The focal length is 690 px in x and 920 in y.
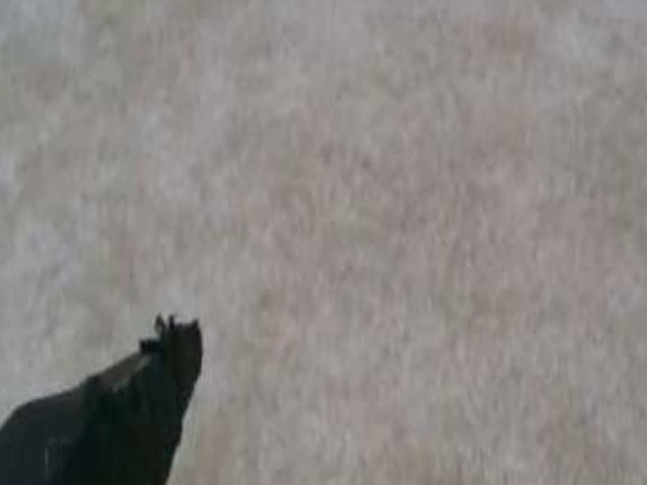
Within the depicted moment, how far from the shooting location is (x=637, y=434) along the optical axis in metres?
0.298

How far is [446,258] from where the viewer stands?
1.224ft

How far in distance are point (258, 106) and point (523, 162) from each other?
0.170m

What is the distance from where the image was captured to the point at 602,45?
1.628 feet

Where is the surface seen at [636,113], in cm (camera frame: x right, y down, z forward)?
(21.1, -6.7, 44.7)

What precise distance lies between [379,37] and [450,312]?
209 mm

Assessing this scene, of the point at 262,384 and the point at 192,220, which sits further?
the point at 192,220

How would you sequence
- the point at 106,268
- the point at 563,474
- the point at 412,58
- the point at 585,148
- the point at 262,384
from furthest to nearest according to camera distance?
the point at 412,58 → the point at 585,148 → the point at 106,268 → the point at 262,384 → the point at 563,474

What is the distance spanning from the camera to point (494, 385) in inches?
12.60

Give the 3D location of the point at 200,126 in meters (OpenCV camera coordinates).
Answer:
(-0.072, -0.052, 0.448)

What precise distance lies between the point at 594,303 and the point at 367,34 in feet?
0.771

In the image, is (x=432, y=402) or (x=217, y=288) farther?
(x=217, y=288)

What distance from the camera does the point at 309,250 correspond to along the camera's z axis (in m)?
0.380

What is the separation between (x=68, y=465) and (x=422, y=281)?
29.0cm

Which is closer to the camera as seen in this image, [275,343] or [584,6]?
[275,343]

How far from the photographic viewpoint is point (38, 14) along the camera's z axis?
1.720 ft

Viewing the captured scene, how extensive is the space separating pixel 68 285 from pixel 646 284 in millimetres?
304

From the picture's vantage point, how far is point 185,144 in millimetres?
437

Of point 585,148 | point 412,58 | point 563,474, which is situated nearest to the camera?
point 563,474

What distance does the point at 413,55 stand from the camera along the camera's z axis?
0.492m

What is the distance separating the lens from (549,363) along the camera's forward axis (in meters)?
0.326

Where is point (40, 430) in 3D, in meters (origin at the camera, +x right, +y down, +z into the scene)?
(-0.035, 0.018, 0.091)

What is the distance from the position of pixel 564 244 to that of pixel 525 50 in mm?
159
